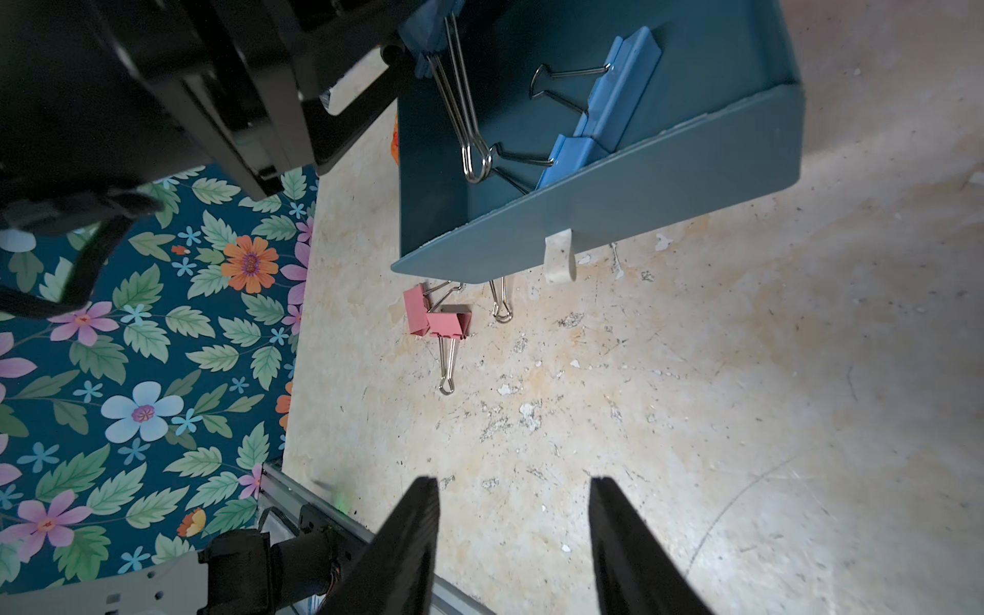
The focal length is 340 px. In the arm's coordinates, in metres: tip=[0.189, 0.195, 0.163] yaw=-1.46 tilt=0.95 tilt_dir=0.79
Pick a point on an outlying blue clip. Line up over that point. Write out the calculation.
Outlying blue clip: pixel (633, 54)
Going straight down, the gripper lands at: (679, 435)
Error right in the picture ≈ 0.024 m (as if seen from straight overhead; perspective puts the point's pixel left of the landing spot)
Error up in the picture ≈ 0.169 m
Picture right, in the arm's axes = (cos(yaw), sin(yaw)) = (cos(-1.46), sin(-1.46)) = (0.111, -0.994)
Picture up, in the arm's axes = (-sin(yaw), cos(yaw)) = (0.994, 0.111)
Move = error right · picture right + error up · picture up = 0.024 · (0.111, -0.994) + 0.169 · (0.994, 0.111) = (0.171, -0.005) m
Target = tip + move = (0.189, 0.195) + (0.171, -0.005) = (0.360, 0.190) m
Distance to move = √(0.171² + (-0.005)²) = 0.171 m
Lined up already (within 0.02 m)? 0.171 ≥ 0.02, so no
